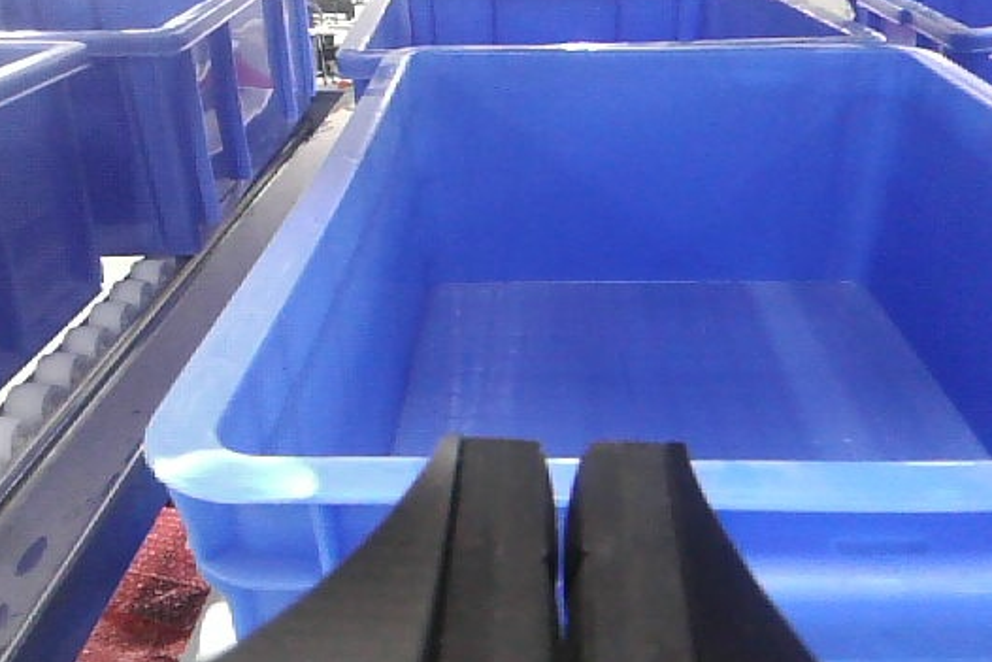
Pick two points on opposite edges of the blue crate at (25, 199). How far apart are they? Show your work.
True size: about 19.7 cm
Edge pixels: (25, 44), (25, 361)
Apparent size = 361 - 44 = 317 px
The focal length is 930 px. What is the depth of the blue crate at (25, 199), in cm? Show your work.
Depth = focal length * true size / apparent size = 930 * 19.7 / 317 = 57.8 cm
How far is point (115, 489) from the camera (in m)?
0.45
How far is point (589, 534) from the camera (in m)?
0.10
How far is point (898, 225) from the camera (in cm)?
56.3
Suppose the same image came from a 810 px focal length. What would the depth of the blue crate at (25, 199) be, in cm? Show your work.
Depth = focal length * true size / apparent size = 810 * 19.7 / 317 = 50.3 cm
